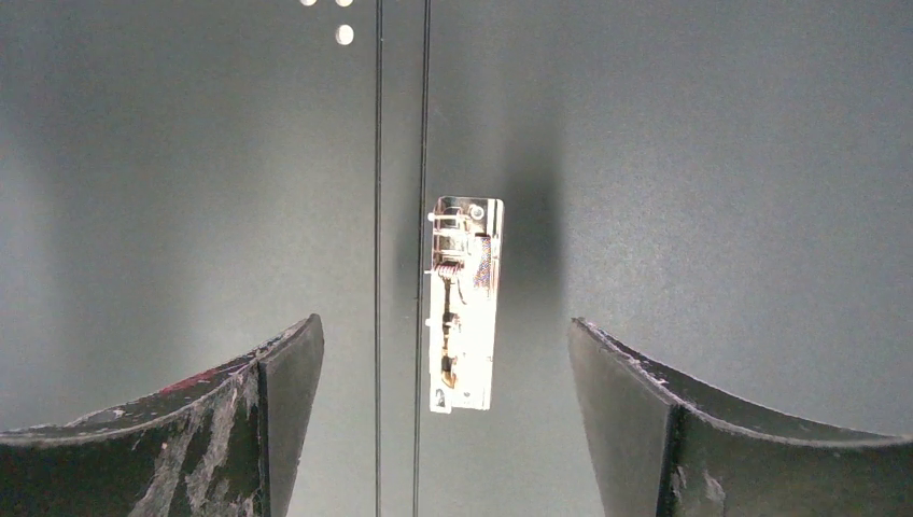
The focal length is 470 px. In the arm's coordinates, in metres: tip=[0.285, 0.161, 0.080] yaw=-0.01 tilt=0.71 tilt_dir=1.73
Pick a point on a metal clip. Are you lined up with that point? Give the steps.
Metal clip: at (465, 305)
Going straight down, the gripper lands at: (467, 282)
Gap right in the picture ≈ -0.002 m
Gap up in the picture ≈ -0.011 m
Picture right, in the arm's axes = (cos(yaw), sin(yaw)) = (cos(-0.01), sin(-0.01)) = (1.000, -0.010)
Picture up, in the arm's axes = (-sin(yaw), cos(yaw)) = (0.010, 1.000)
Move = gap right * picture right + gap up * picture up = -0.002 * (1.000, -0.010) + (-0.011) * (0.010, 1.000) = (-0.002, -0.011) m
New position = tip + move = (0.285, 0.161) + (-0.002, -0.011) = (0.283, 0.150) m
Distance to move = sqrt((-0.002)^2 + (-0.011)^2) = 0.011 m
Lined up (within 0.02 m)? 0.011 < 0.02, so yes
